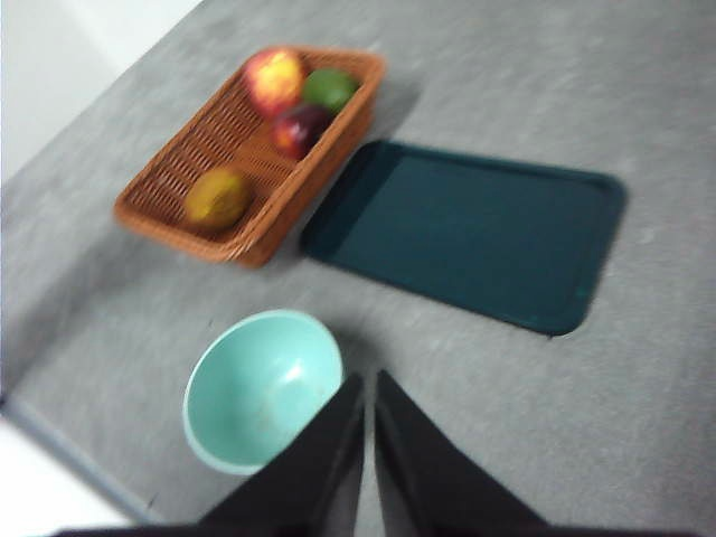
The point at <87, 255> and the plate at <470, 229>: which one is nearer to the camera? The plate at <470, 229>, it seems.
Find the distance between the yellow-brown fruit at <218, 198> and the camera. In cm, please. Roughly 50.0 cm.
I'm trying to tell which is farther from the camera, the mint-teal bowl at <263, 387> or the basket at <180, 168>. My answer is the basket.
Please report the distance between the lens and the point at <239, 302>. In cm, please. Somewhere near 48.3 cm.
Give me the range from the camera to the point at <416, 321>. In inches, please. Roughly 16.4 in from the viewpoint.
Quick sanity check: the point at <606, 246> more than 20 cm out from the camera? yep
